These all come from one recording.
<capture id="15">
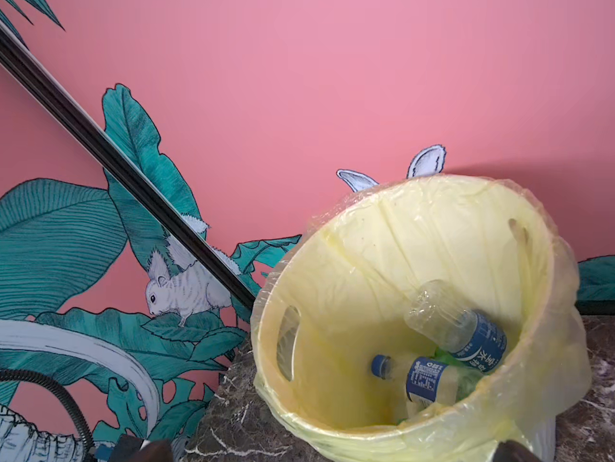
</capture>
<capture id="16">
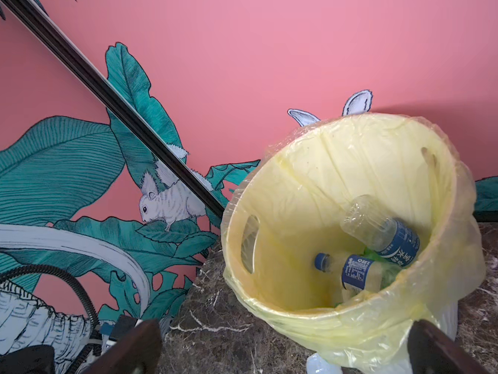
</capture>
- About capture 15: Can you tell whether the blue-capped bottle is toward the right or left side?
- Right.
